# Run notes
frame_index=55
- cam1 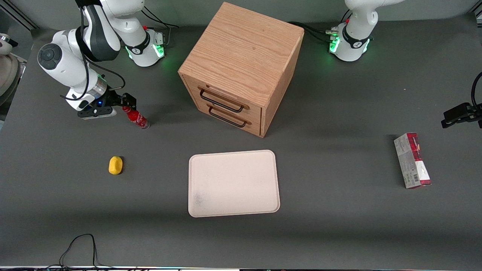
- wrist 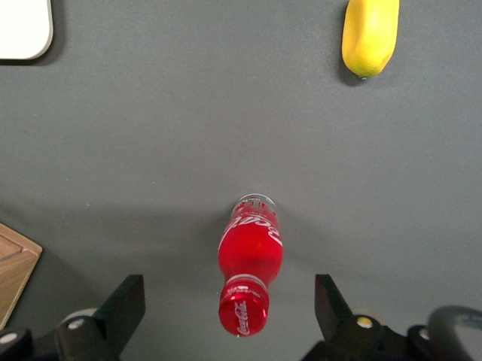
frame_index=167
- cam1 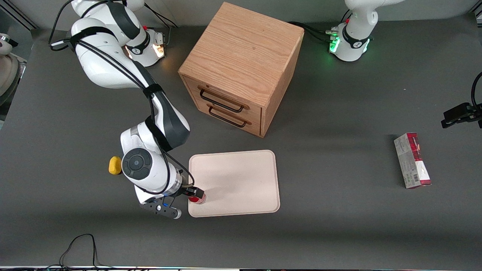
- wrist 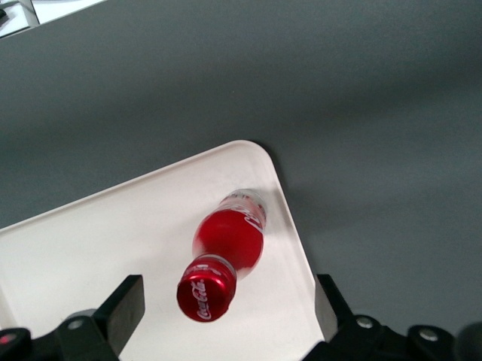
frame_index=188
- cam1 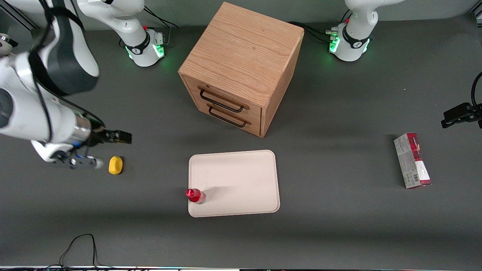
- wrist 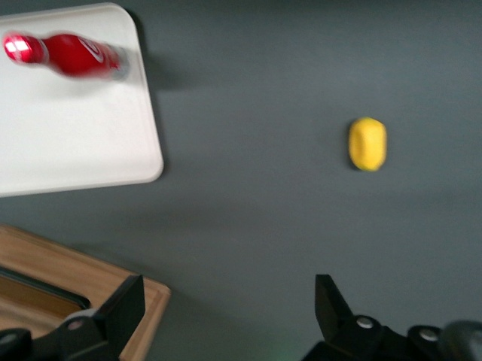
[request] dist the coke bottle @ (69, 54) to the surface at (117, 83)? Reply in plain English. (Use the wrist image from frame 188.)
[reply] Roughly 12.9 cm.
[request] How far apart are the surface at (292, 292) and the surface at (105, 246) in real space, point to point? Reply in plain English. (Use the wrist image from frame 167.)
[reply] Just about 22.2 cm.
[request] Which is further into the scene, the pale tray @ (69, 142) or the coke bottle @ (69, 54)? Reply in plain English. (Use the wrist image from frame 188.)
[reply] The pale tray is farther.
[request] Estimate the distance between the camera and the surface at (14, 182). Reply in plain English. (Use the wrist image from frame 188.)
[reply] 50.2 cm.
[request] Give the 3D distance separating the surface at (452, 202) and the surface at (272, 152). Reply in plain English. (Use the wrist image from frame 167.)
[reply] Around 19.9 cm.
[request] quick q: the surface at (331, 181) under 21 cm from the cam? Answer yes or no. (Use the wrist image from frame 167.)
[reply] No
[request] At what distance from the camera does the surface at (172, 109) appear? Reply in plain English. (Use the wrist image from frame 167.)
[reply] Its depth is about 31.4 cm.
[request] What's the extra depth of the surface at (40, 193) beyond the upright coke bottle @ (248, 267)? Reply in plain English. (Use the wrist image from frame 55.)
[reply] Close to 15.6 cm.
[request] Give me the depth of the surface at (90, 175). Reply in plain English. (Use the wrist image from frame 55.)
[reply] It's about 33.8 cm away.
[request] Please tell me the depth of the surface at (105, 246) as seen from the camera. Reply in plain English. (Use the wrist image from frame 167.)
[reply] It's roughly 33.6 cm from the lens.
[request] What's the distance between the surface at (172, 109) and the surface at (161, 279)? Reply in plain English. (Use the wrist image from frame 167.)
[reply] ~19.4 cm
